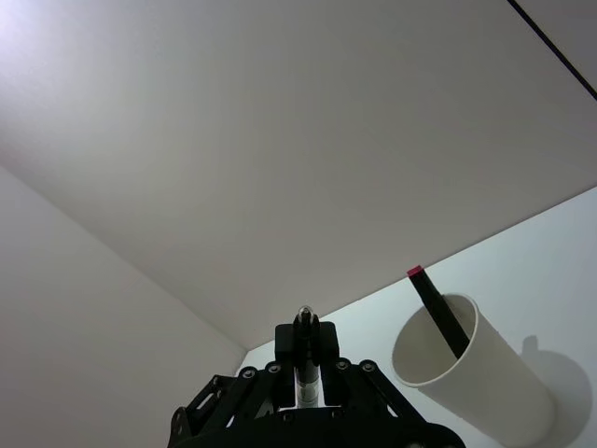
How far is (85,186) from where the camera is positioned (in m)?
0.754

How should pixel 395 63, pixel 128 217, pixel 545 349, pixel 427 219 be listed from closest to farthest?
pixel 545 349 < pixel 395 63 < pixel 427 219 < pixel 128 217

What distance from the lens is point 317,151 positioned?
52.0cm

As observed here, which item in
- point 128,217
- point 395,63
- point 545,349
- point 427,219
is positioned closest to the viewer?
point 545,349

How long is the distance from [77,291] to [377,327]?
63.4cm

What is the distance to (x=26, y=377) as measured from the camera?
2.179 ft

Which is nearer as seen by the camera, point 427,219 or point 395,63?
point 395,63

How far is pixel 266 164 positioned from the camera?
0.564 m

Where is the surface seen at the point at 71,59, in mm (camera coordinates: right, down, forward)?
(-357, -257, 567)

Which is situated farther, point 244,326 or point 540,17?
point 244,326

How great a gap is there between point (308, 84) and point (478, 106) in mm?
205

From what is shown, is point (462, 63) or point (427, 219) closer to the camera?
point (462, 63)

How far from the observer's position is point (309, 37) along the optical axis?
43.1cm

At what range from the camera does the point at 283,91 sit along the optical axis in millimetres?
482

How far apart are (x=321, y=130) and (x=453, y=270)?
0.857ft

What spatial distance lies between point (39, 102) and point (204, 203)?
34.4 cm

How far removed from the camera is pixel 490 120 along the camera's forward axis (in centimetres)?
42.0

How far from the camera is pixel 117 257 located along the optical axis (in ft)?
2.799

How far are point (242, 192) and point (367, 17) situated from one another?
0.328 m

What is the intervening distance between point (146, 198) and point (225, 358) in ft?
1.415

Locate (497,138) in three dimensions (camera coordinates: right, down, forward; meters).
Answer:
(0.232, -0.100, 0.428)

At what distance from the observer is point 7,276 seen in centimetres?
71.9

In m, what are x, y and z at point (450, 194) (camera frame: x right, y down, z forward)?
(0.201, -0.039, 0.491)
